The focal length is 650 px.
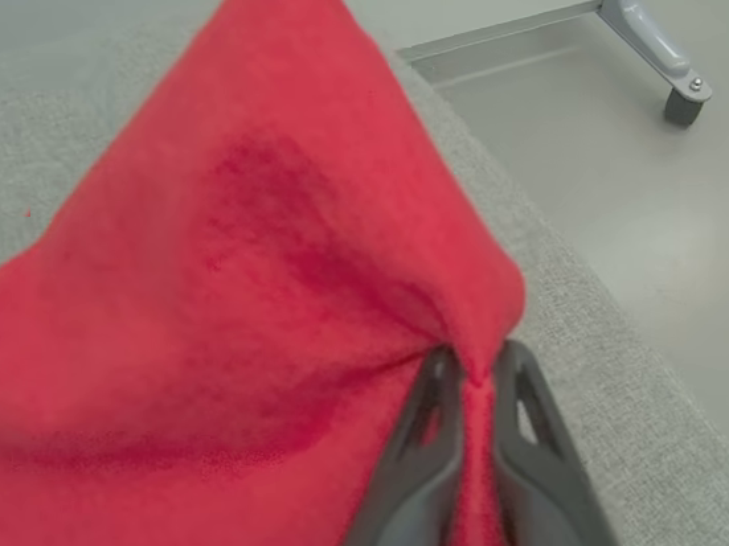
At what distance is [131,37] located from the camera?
30.4 cm

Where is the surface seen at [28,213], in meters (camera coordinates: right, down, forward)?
(-0.112, -0.020, 0.236)

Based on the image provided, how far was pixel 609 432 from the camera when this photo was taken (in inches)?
7.58

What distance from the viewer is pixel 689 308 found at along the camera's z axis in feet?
1.792

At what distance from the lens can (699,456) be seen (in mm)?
189

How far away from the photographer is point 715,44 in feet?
2.576

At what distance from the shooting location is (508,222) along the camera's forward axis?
0.817 feet

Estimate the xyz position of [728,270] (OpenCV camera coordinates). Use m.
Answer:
(0.338, -0.003, 0.569)

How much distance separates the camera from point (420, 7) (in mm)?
737

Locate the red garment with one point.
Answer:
[70,432]

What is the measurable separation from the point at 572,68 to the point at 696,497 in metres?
0.677

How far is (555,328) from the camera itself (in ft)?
0.706
